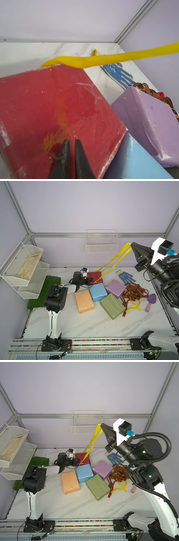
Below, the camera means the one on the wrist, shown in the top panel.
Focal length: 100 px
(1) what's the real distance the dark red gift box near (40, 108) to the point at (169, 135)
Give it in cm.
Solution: Roughly 23.9 centimetres.
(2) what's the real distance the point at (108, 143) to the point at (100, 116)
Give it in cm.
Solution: Roughly 3.1 centimetres.
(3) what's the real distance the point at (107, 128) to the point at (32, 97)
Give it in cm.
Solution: Roughly 9.7 centimetres.
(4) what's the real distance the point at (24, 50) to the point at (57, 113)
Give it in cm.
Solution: Roughly 19.2 centimetres.
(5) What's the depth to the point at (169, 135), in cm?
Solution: Roughly 21.7 centimetres.
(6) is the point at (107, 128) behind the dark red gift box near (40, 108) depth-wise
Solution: Yes.
